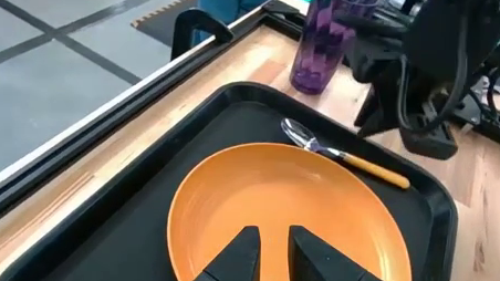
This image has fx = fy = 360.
The black tray at pixel (95, 270) is located 26 cm from the end effector's fingertips.
The forward distance from the fingertips along the approach axis to the plate at pixel (272, 187) is 30 cm.
